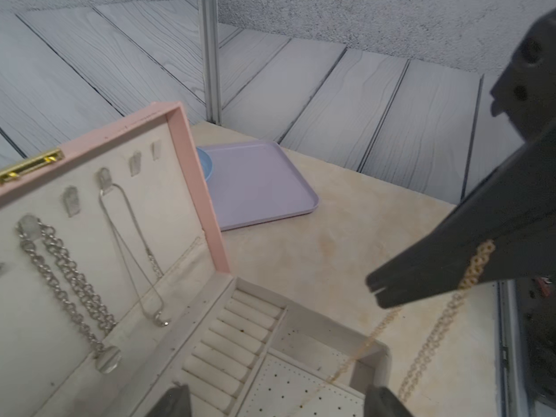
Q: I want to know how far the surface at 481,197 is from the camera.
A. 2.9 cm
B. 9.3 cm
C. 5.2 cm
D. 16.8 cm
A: B
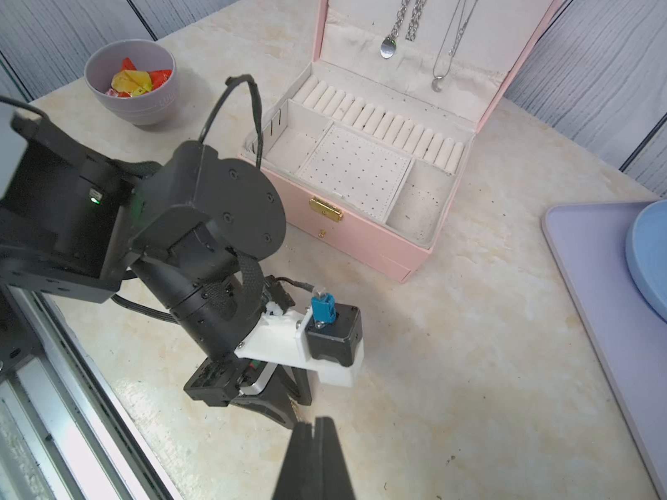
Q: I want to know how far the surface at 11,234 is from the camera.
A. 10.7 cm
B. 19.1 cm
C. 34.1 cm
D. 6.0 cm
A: A
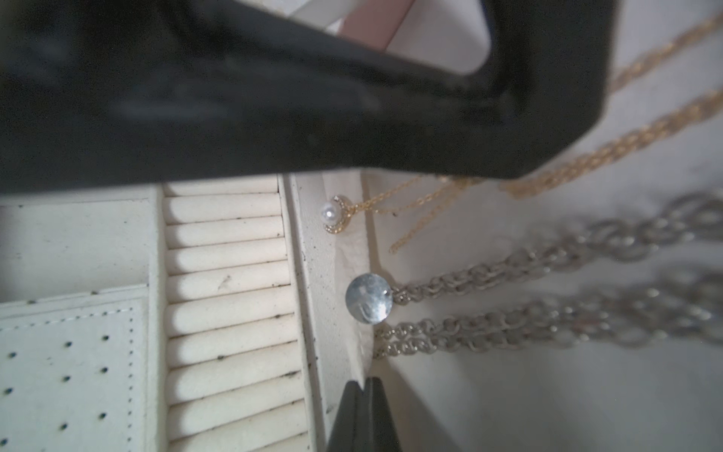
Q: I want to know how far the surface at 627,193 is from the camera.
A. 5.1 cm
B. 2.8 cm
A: A
